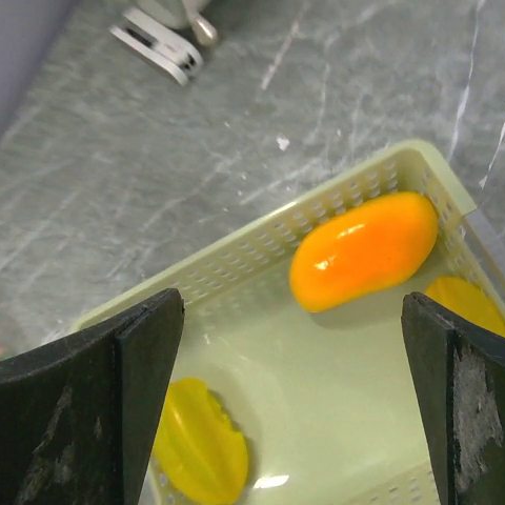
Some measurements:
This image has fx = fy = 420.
Question: how wide is the orange mango located at (370,247), more than 13 cm?
Answer: no

Question: Could you tell me how long the orange mango located at (370,247) is in the real world in centimetres? Round it. Tell me briefly.
Answer: around 11 cm

Question: what depth is the orange mango located at (370,247) at
I need it in centimetres. Round it. Tell me briefly.
Answer: 30 cm or so.

